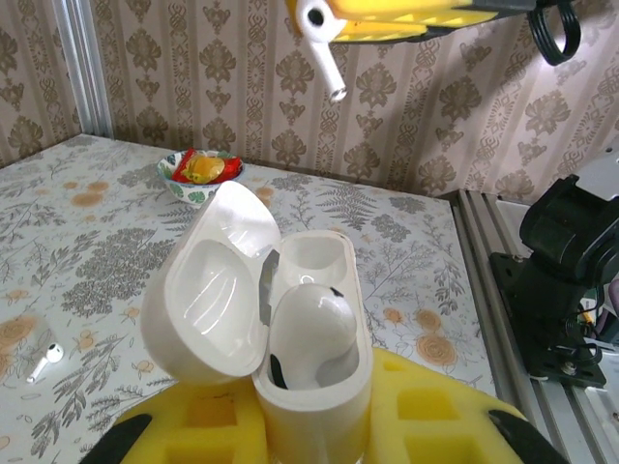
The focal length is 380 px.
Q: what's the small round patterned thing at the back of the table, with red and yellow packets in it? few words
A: a small bowl
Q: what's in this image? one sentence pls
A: Yellow gripper fingers hold an open white earbud case over a floral-patterned table, with one earbud lying on the table, another held up by a second yellow gripper, and a patterned bowl of wrapped items at the back.
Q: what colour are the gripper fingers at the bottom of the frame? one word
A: Yellow
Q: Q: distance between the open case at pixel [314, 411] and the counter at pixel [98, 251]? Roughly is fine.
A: 459 millimetres
